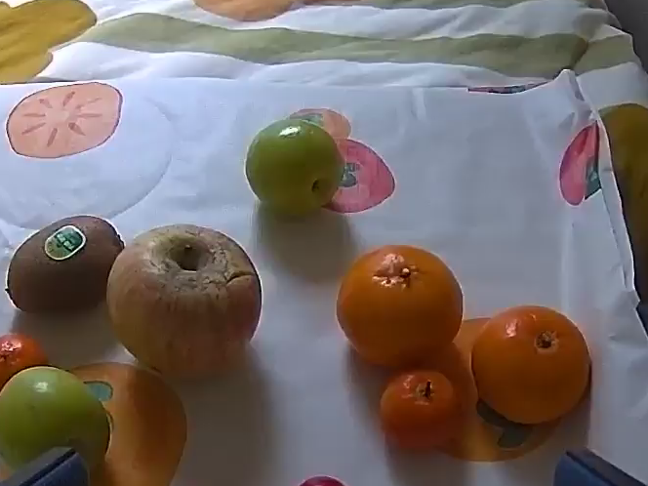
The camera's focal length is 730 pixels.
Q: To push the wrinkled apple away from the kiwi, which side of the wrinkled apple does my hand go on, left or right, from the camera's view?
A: left
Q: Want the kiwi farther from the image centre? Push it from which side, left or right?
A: right
